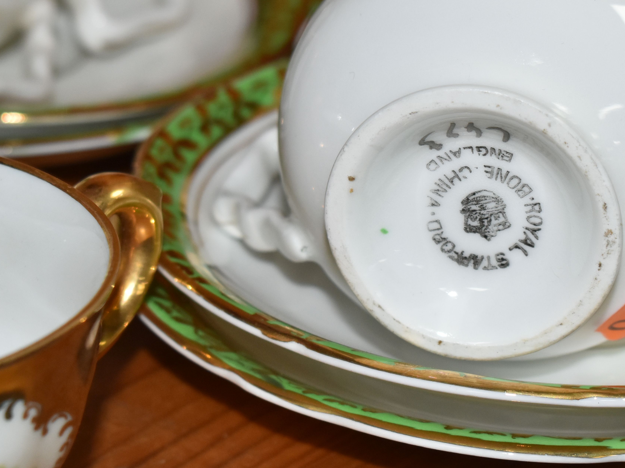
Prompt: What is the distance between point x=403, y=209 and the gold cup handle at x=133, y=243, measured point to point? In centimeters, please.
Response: 5.1

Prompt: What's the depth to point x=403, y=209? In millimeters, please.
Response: 319

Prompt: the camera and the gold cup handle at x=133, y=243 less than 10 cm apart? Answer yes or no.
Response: No

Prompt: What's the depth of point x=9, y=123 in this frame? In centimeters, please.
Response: 40.8

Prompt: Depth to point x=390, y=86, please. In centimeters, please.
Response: 30.9

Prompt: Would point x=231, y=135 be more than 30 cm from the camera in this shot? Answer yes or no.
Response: Yes

